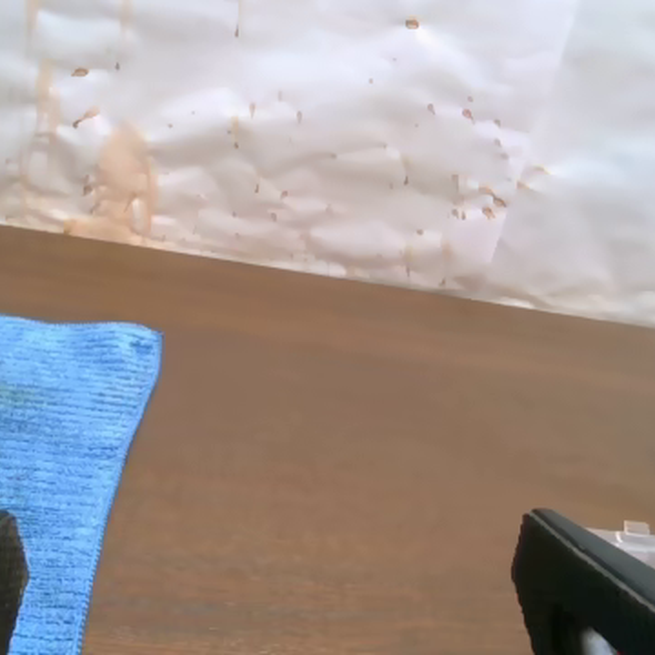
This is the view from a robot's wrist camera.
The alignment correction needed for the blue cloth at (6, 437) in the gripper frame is 16cm to the left and 13cm down.
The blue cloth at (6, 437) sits 28cm from the gripper's fingertips.
